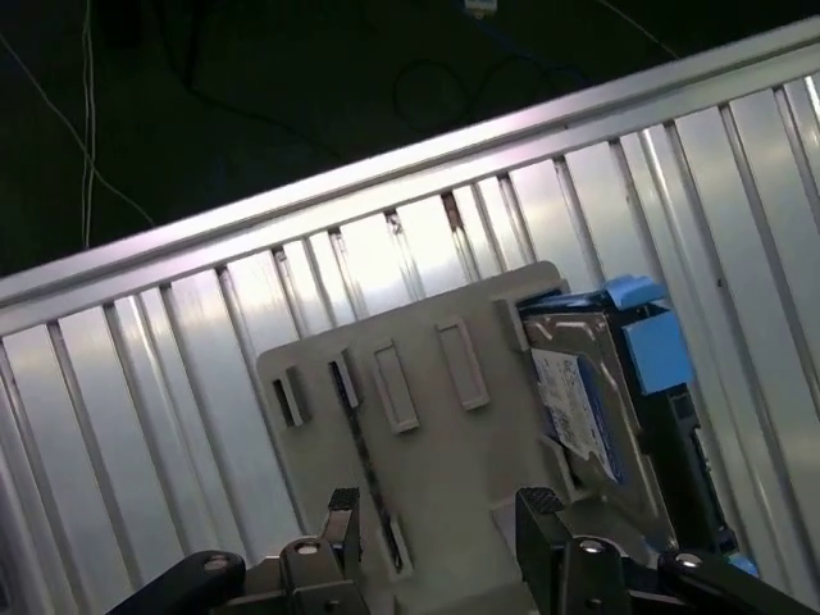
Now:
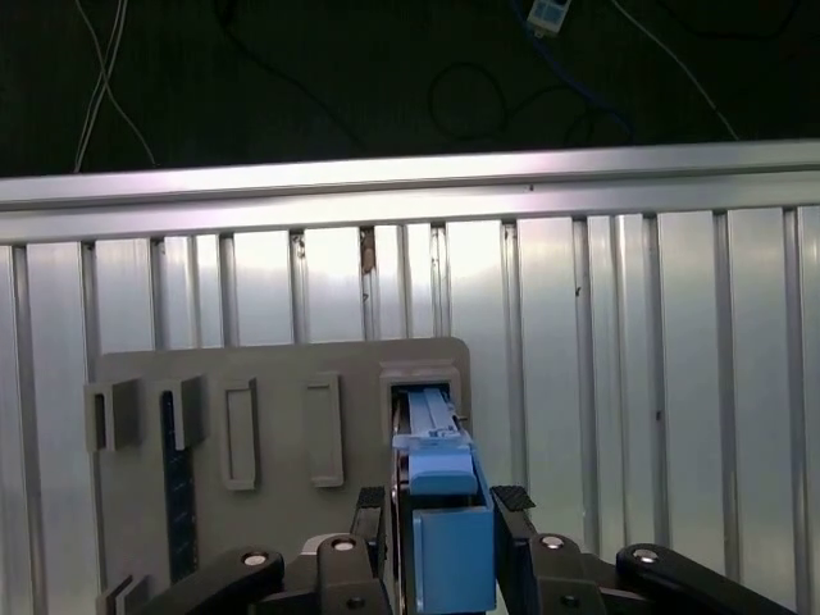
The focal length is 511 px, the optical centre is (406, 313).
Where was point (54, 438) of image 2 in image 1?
[235, 436]
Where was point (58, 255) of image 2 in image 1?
[199, 284]
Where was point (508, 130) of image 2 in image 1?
[474, 110]
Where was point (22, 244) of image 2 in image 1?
[167, 283]
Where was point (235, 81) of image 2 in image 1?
[212, 133]
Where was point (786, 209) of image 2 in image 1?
[775, 89]
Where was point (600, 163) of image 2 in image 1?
[617, 92]
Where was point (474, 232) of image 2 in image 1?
[533, 173]
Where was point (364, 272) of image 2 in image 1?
[452, 230]
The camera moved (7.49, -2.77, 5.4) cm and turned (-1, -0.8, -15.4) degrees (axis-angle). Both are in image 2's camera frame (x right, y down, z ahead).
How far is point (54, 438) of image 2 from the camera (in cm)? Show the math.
In image 1: (235, 436)
Lens distortion: small
Without the rotation = (235, 436) rotated by (1, 0.8, 15.4) degrees = (218, 378)
Parallax in x = 218 - 54 = 164 px
Pixels from centre = 218 - 406 = -188 px
Depth = (focal length * move right - pixels from centre * move ahead) / parallax = (511 * 7.49 - (-188) * 5.4) / 164 = (3827.39 - (-1015.2)) / 164 = 4842.59 / 164 = 29.5 cm
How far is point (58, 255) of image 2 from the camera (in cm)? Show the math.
In image 1: (199, 284)
Lens distortion: small
Without the rotation = (199, 284) rotated by (1, 0.8, 15.4) degrees = (223, 222)
Parallax in x = 223 - 58 = 165 px
Pixels from centre = 223 - 406 = -183 px
Depth = (focal length * move right - pixels from centre * move ahead) / parallax = (511 * 7.49 - (-183) * 5.4) / 165 = (3827.39 - (-988.2)) / 165 = 4815.59 / 165 = 29.2 cm
